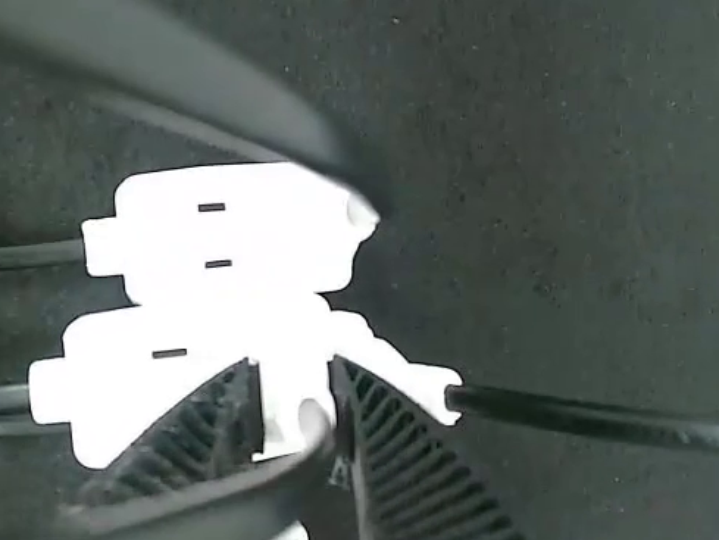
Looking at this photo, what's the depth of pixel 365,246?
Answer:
17.2 cm
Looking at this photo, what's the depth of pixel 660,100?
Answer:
20.3 cm
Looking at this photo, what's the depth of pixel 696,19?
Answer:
20.7 cm
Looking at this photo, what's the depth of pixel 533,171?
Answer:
18.6 cm
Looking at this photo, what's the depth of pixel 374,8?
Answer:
16.5 cm
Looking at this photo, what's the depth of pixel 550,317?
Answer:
19.0 cm
